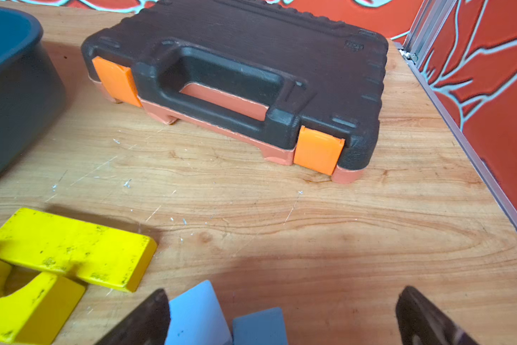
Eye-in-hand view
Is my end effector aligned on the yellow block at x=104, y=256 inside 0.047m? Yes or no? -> No.
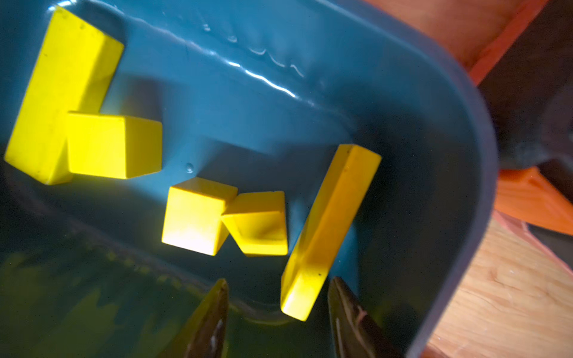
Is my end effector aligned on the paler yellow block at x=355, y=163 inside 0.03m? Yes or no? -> No.
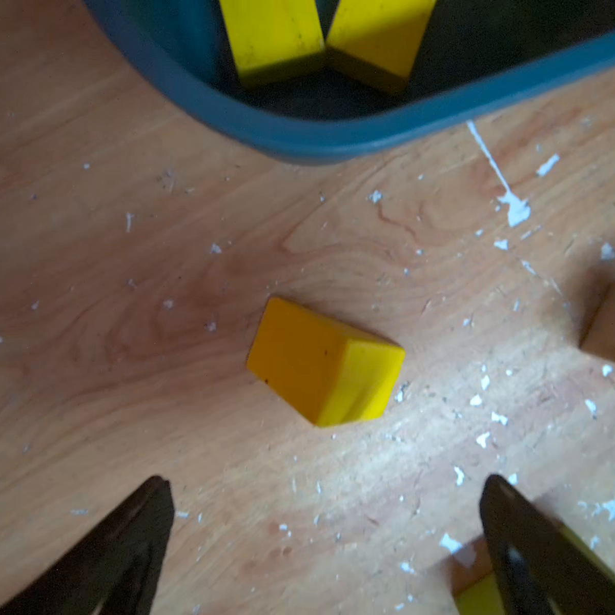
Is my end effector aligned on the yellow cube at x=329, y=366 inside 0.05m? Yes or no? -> Yes.
